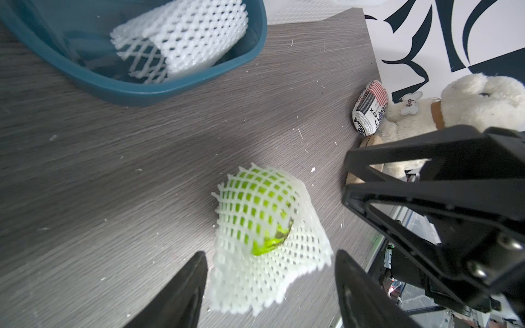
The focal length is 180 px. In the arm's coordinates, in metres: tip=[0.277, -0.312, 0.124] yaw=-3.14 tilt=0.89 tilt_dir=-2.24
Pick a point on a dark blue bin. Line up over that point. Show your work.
Dark blue bin: pixel (64, 29)
Where the gripper would land: (200, 230)
Error right in the image ≈ -0.109 m
Error up in the image ≈ 0.141 m
Image right, in the arm's axes = (cos(yaw), sin(yaw)) = (cos(-3.14), sin(-3.14)) = (-1.000, -0.002)
Image up, in the arm's axes = (-sin(yaw), cos(yaw)) = (0.002, -1.000)
Move = error right × image right + error up × image up = -0.109 × (-1.000, -0.002) + 0.141 × (0.002, -1.000) = (0.109, -0.141) m
New position = tip + move = (0.277, -0.312) + (0.109, -0.141) = (0.386, -0.453) m
Length of the move = √(0.109² + (-0.141)²) = 0.178 m
Lined up to begin with (within 0.02 m)? 0.178 ≥ 0.02, so no
